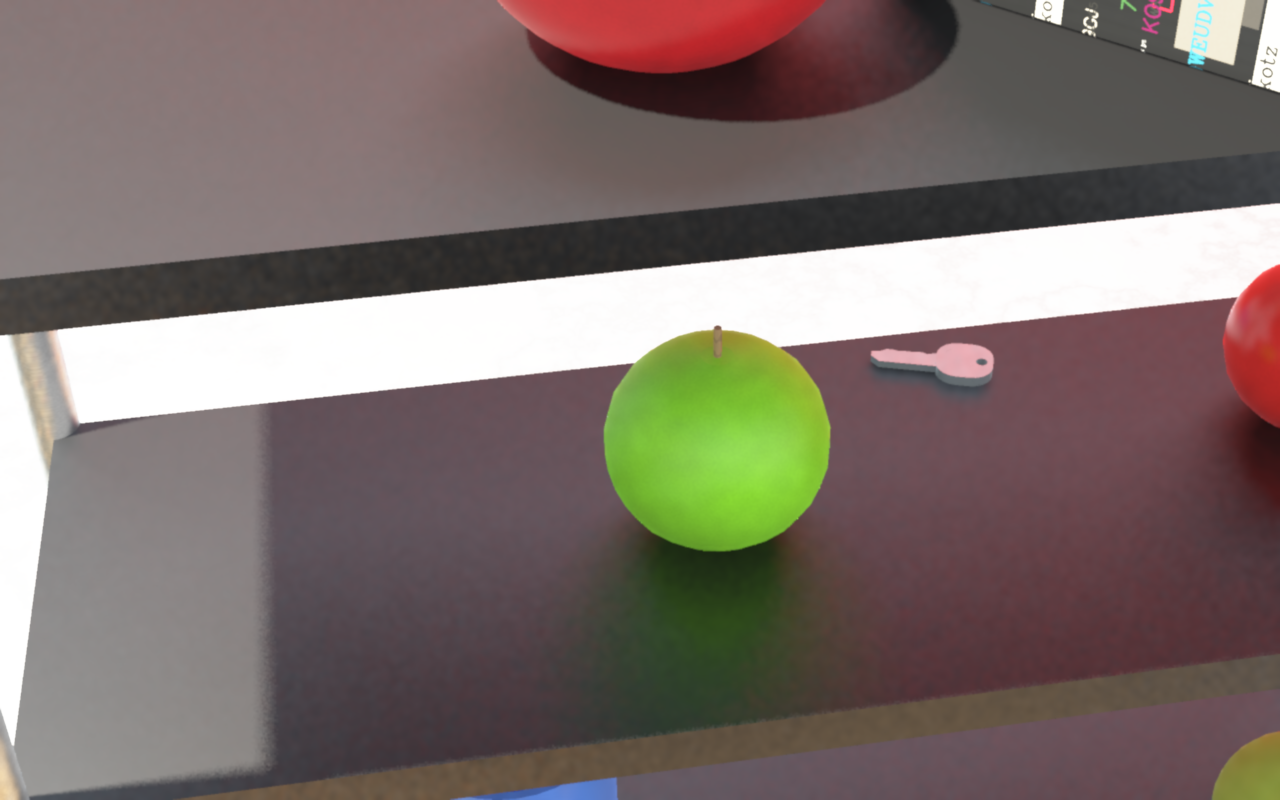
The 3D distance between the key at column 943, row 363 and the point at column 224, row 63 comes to 28.2 cm.
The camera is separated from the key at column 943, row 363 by 67.0 cm.
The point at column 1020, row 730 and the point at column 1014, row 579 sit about 19.9 cm from each other.
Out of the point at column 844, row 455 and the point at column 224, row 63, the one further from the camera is the point at column 844, row 455.
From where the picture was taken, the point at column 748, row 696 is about 55.0 cm away.
